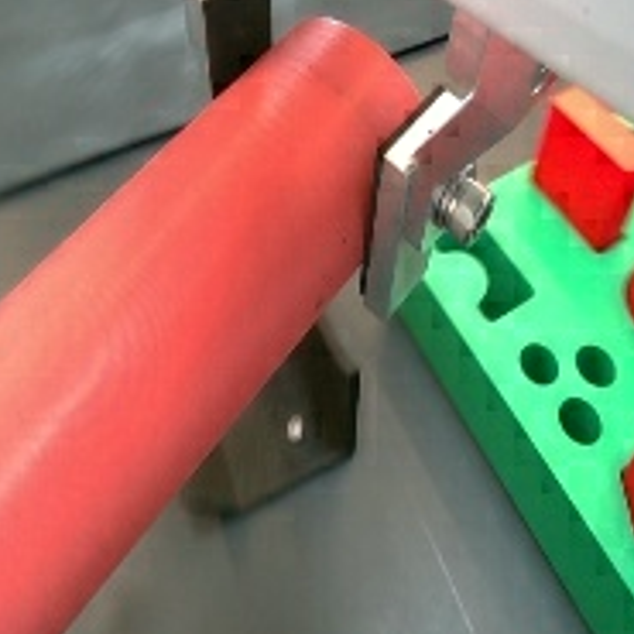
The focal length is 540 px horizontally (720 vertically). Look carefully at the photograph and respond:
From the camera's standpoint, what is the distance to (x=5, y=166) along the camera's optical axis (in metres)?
0.457

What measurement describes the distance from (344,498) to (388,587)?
0.152 ft

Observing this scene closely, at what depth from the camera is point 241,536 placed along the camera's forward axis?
1.054 feet

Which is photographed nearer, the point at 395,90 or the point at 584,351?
the point at 395,90

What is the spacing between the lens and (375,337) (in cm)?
38.7

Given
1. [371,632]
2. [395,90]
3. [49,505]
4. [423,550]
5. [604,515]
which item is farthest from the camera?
[423,550]

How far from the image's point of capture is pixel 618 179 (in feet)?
1.059

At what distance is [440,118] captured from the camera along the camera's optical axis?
0.116 m

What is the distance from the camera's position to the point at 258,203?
0.117 m

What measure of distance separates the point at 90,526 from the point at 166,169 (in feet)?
0.195

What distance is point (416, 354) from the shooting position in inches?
14.96

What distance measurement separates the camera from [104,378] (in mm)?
99

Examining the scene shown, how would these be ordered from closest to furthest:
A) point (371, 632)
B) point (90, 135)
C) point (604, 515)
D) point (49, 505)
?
point (49, 505) < point (604, 515) < point (371, 632) < point (90, 135)

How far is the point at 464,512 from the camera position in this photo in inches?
12.89

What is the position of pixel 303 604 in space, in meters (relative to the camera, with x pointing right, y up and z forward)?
(-0.008, -0.122, 0.303)

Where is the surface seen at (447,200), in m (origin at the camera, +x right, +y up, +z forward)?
(0.028, 0.019, 0.117)

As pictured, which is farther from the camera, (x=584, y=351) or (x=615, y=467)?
(x=584, y=351)

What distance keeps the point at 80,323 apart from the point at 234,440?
0.817 feet

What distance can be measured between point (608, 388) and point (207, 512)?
0.783 ft

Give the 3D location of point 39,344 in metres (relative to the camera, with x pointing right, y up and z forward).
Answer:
(-0.053, -0.004, 0.099)

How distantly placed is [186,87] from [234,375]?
426mm

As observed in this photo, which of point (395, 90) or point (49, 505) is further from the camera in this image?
point (395, 90)

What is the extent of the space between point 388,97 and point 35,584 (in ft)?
0.365
